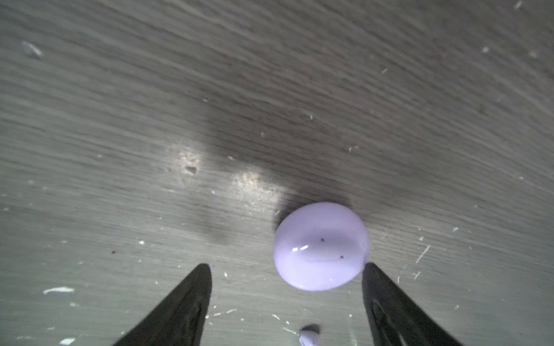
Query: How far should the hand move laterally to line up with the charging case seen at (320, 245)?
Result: From here, 0.7in right.
